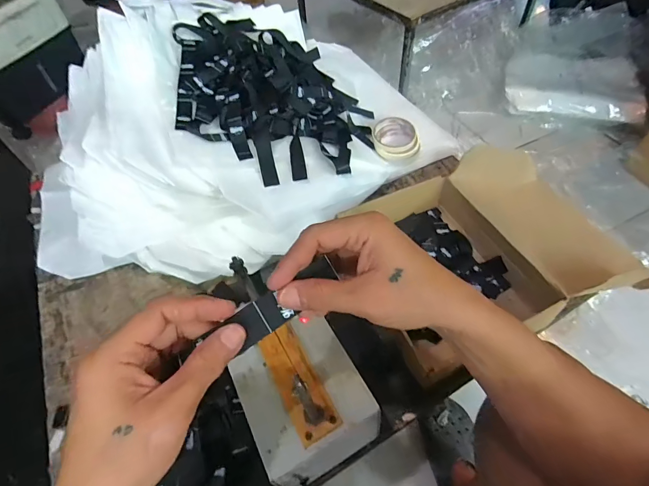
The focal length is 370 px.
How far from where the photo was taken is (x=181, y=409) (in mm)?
219

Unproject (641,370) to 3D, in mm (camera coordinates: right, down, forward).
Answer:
(793, 317, 924)

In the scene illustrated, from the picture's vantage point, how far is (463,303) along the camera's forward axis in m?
0.254

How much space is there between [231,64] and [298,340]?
0.523 metres

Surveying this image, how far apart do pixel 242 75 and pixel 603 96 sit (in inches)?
49.44

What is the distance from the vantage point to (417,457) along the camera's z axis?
30.01 inches

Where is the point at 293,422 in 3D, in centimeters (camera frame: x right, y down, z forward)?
(-2.9, 16.4, 34.9)

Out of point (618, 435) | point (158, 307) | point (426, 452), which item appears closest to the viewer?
point (158, 307)

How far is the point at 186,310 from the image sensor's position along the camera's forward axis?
244mm

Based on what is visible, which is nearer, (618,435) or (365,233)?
(365,233)

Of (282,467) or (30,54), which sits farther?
(30,54)

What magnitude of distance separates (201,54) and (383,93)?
0.400 m

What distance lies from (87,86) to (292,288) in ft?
2.349

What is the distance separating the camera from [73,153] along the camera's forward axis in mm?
585

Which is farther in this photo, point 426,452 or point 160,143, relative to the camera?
point 426,452

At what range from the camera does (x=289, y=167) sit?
597 millimetres

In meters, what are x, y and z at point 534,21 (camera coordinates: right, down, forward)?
(0.929, -0.982, 1.547)

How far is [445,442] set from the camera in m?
0.741

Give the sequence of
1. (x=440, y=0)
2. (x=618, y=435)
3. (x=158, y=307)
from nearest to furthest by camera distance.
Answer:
(x=158, y=307) → (x=618, y=435) → (x=440, y=0)

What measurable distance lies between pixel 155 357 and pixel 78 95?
687 millimetres

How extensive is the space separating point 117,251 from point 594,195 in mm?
1337

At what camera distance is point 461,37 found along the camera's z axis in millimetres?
1296

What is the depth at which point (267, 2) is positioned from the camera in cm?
215.5
